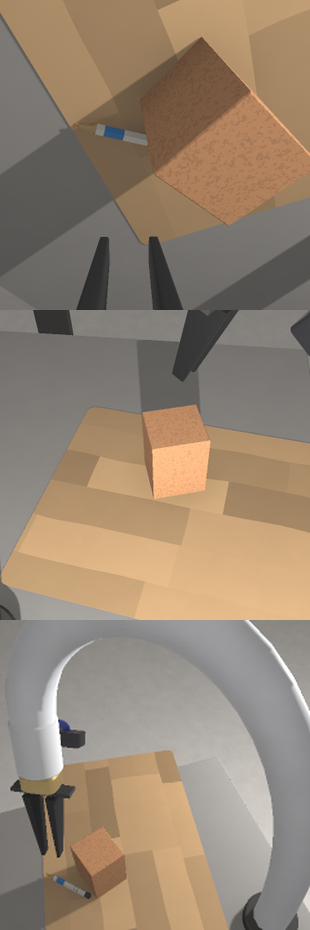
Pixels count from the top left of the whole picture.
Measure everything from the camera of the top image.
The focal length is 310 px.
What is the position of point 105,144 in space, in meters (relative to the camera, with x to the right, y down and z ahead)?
(-0.042, -0.009, 0.260)

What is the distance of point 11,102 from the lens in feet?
0.746

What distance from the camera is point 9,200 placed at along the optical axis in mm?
284

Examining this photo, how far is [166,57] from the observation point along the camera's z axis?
223 millimetres

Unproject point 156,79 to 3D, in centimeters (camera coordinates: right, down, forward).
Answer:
(0.1, -5.7, 23.2)

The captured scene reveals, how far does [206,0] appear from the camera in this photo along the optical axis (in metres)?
0.204

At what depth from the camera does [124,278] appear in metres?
0.380

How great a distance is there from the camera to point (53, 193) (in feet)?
0.936

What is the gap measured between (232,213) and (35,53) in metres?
0.170

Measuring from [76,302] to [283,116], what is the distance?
34.1 cm

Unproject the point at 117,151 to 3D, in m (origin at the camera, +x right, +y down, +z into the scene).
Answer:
(-0.033, -0.003, 0.265)

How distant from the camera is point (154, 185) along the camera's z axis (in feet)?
0.963

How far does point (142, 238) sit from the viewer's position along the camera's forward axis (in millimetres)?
337

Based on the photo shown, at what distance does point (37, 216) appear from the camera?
0.986 feet
